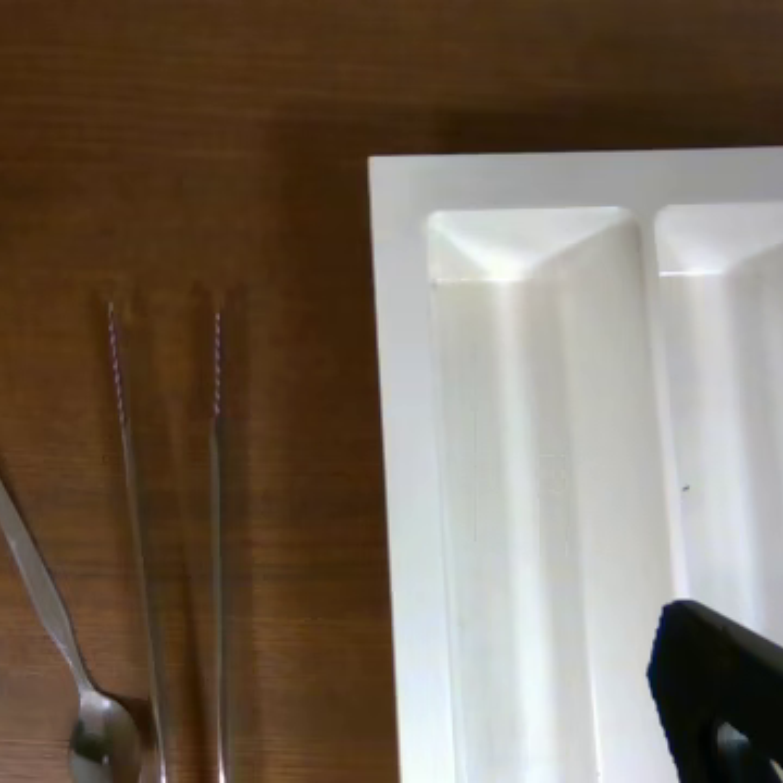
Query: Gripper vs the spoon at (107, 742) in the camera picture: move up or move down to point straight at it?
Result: Down
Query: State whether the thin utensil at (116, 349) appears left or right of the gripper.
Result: Left
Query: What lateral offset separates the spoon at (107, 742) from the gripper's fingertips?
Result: 3.1 inches to the left
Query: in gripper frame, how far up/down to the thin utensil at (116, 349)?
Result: 1.3 inches down
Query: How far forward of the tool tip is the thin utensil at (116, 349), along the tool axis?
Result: Approximately 7.3 inches
